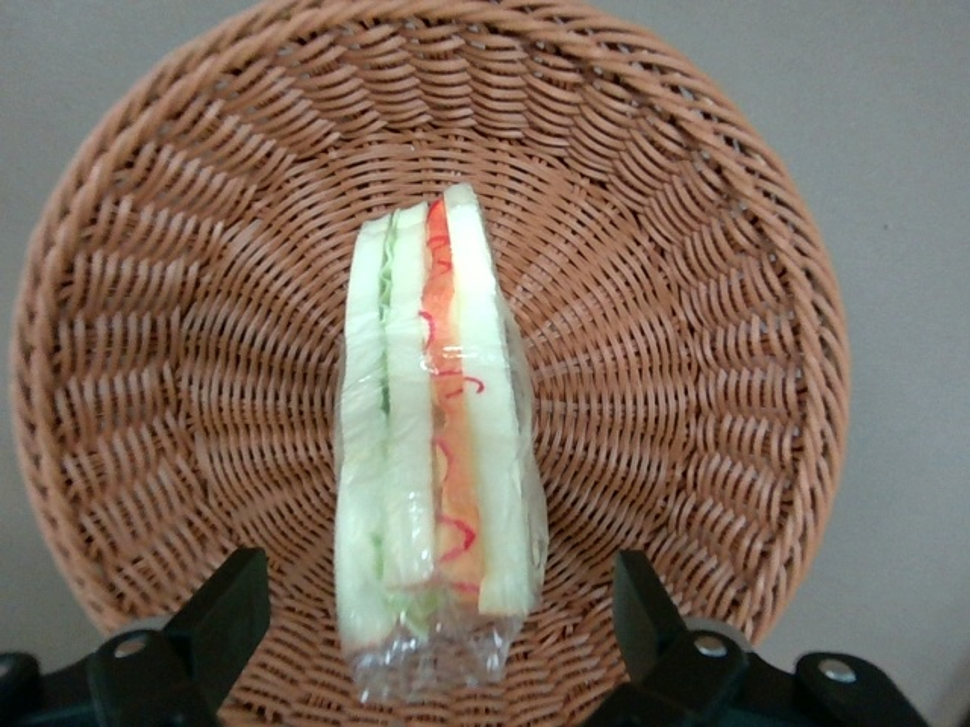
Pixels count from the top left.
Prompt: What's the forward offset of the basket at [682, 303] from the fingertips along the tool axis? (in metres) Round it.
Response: 0.09m.

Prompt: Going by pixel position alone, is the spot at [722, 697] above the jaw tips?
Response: No.

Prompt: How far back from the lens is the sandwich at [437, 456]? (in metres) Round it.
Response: 0.15m.

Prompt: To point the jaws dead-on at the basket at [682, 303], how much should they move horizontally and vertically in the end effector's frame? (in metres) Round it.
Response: Right: 0.09m and up: 0.07m.

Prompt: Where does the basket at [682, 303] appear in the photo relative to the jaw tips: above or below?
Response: Above.

